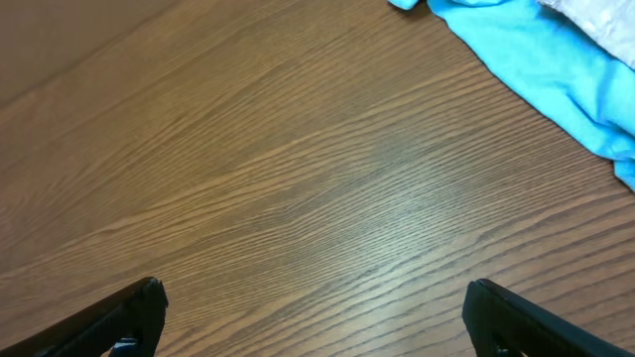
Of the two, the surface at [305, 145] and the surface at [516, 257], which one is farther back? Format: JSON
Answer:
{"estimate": "surface at [305, 145]"}
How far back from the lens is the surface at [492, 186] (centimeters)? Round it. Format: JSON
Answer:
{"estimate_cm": 28}
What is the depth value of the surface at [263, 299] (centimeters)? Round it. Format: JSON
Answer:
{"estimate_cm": 32}
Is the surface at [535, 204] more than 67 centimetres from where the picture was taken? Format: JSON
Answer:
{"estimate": false}
